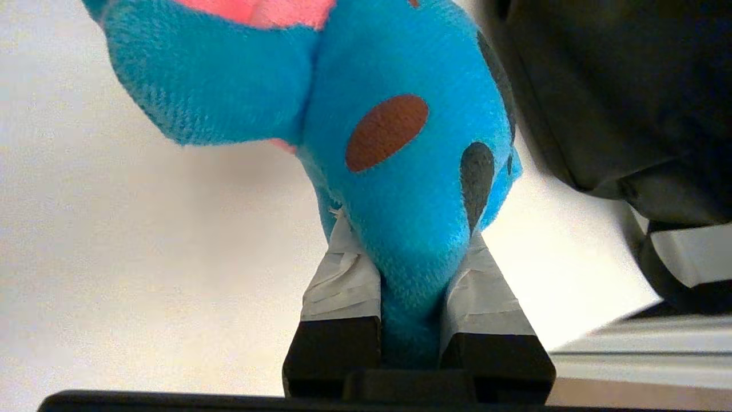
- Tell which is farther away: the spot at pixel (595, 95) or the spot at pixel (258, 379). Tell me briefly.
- The farther one is the spot at pixel (595, 95).
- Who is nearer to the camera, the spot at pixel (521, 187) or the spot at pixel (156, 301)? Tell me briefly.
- The spot at pixel (156, 301) is closer to the camera.
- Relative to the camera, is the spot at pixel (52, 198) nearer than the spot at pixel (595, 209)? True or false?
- true
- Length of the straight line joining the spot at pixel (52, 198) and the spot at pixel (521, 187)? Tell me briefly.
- roughly 341mm
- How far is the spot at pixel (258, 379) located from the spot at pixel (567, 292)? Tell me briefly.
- Somewhere around 255mm.
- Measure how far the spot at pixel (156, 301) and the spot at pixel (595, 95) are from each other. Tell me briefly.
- ~363mm
